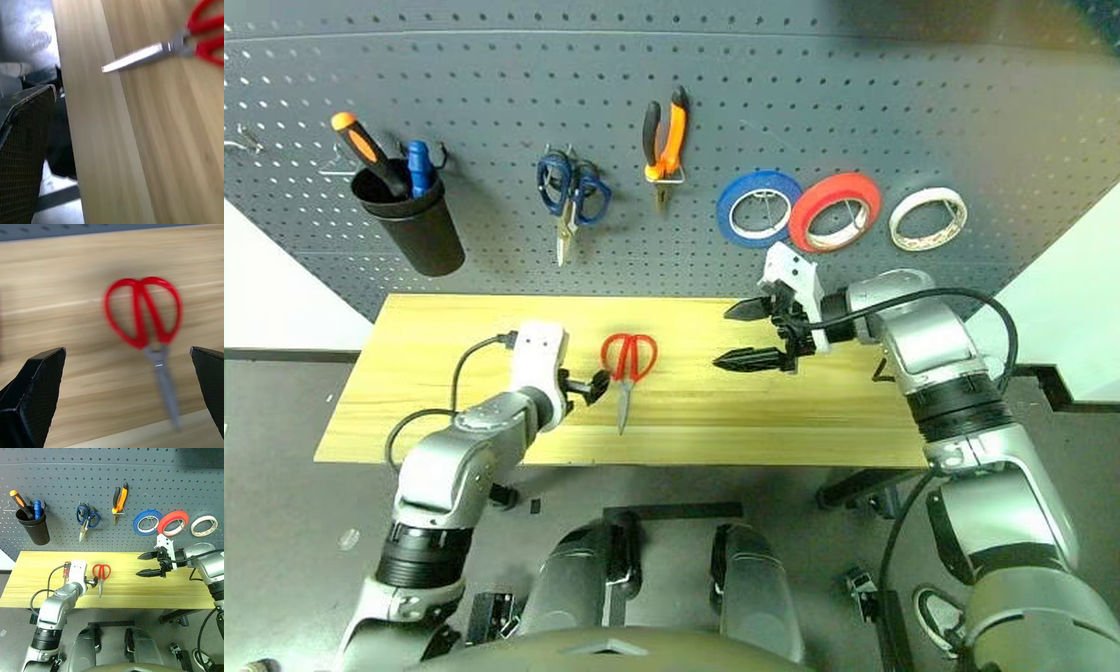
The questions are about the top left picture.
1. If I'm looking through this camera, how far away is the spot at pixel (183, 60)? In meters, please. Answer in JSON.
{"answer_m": 0.312}
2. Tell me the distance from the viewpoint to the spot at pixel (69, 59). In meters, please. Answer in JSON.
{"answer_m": 0.351}
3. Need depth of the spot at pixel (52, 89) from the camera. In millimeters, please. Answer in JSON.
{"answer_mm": 105}
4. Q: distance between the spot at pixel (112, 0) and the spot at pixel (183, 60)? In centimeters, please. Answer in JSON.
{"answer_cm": 10.6}
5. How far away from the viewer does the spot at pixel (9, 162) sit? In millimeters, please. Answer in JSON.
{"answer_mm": 74}
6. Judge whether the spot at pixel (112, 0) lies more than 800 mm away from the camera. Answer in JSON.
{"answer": false}
